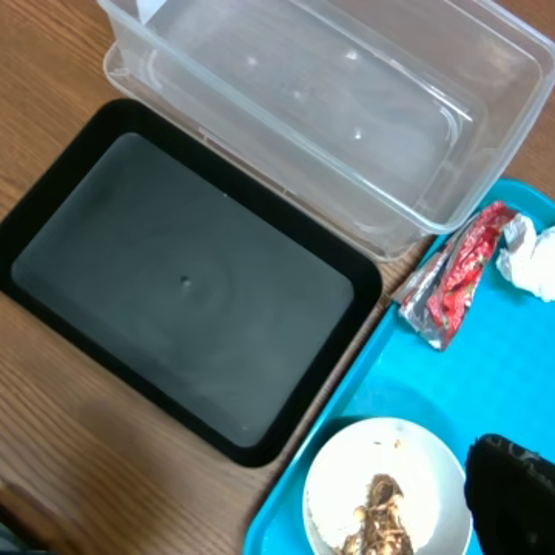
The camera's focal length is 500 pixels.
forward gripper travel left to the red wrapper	28.5 centimetres.
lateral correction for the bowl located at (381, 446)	Right.
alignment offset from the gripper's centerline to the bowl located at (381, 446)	Right 11.6 centimetres; down 21.3 centimetres.
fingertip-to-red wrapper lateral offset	Right 16.3 centimetres.
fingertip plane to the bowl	21.8 centimetres.
